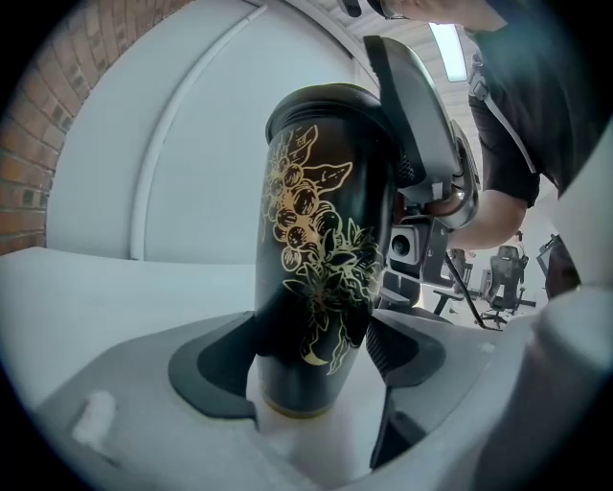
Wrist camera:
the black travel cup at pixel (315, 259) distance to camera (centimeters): 7.1
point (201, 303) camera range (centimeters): 21.4
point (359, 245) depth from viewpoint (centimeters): 7.2
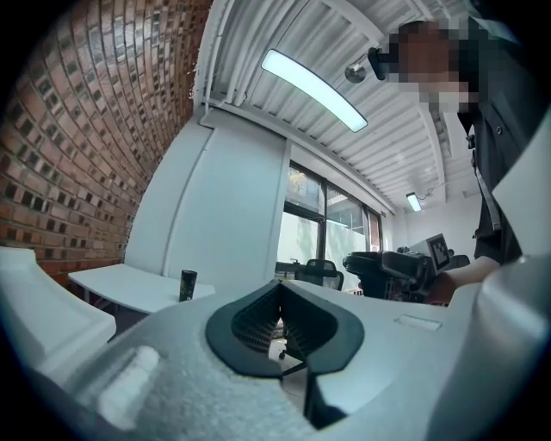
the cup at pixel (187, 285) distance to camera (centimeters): 52.7
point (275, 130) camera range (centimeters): 163.2
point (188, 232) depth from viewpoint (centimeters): 99.1
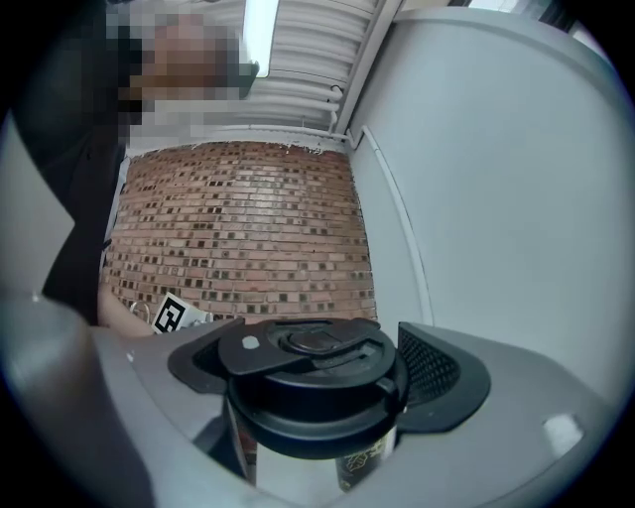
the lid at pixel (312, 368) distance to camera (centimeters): 6.7
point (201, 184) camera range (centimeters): 89.7
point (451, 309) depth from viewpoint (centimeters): 42.0
